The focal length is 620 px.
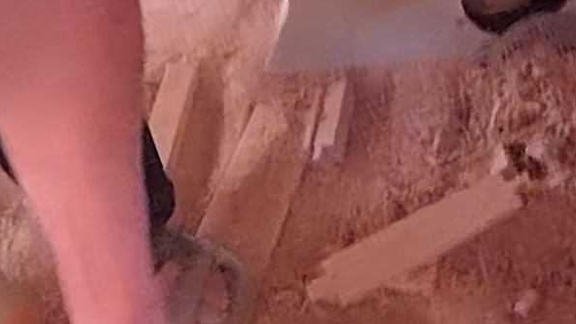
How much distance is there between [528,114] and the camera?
0.860 metres

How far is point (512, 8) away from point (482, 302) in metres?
0.447

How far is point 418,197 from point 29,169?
0.570 m

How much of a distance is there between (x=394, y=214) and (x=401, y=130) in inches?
5.78

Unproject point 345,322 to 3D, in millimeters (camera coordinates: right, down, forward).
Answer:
(71, 199, 768)

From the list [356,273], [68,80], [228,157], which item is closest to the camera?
[68,80]

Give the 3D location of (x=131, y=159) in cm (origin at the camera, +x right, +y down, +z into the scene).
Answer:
(-8.7, -0.1, 34.6)

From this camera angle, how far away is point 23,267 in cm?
91.2

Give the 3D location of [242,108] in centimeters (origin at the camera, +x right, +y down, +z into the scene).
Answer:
(-7.5, -8.7, 101.5)

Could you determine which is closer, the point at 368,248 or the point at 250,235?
the point at 368,248

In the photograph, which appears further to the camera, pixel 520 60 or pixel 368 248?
pixel 520 60

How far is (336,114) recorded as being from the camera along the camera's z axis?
90.7 cm

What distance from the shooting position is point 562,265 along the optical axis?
774 mm

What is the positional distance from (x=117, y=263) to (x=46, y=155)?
0.233 ft

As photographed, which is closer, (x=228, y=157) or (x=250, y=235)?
(x=250, y=235)

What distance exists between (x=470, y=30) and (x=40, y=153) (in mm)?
767

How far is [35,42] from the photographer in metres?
0.320

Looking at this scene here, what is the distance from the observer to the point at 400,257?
0.760 metres

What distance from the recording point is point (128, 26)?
1.117 feet

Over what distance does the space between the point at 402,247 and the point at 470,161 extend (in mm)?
166

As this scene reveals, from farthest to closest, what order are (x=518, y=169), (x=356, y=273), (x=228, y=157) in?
(x=228, y=157)
(x=518, y=169)
(x=356, y=273)

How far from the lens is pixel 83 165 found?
33.8 cm

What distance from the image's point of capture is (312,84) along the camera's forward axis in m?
0.987
